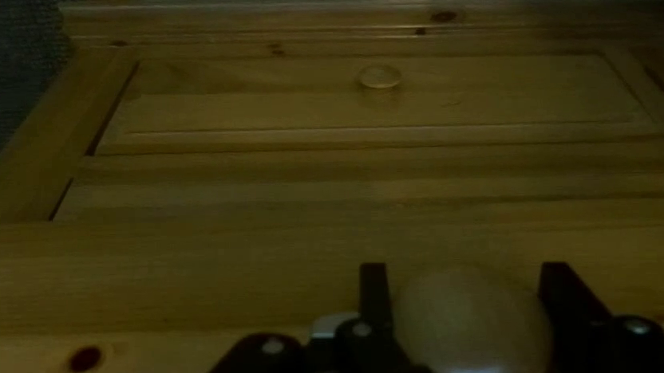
### quick q: the knob at [379, 75] under 940 mm from the cam?
Yes.

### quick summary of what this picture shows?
A dim wrist-camera view of a piece of wooden furniture with a panelled front, with a gripper at the bottom edge around a round wooden knob.

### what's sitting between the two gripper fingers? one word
Knob

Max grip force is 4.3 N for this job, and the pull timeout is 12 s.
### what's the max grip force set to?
4.3 N

### Using depth, how far is the spot at pixel [512, 108] from the knob at [379, 75] (millimetres)? Tell me briefly.
Approximately 139 mm.

### Is the distance from the camera to the spot at pixel [13, 148] greater than the distance to the spot at pixel [106, 45]?
No.

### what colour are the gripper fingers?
The gripper fingers are black.

